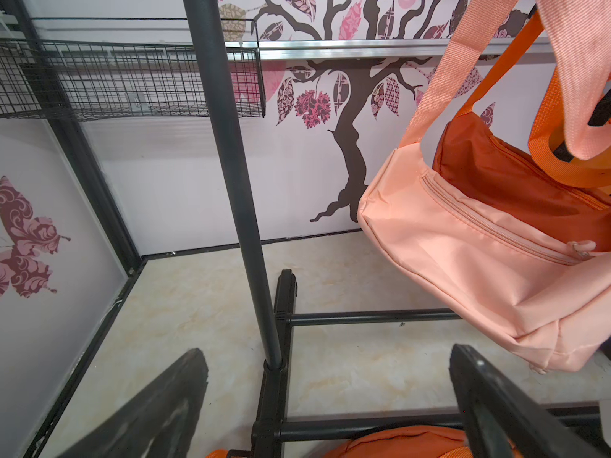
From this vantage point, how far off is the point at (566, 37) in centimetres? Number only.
14.2
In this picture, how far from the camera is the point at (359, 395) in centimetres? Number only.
38.2
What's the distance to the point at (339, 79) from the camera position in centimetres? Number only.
56.2
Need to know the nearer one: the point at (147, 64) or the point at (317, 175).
point at (147, 64)
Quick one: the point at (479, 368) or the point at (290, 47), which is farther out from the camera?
point at (290, 47)
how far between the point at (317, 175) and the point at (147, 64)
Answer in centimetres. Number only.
39.9
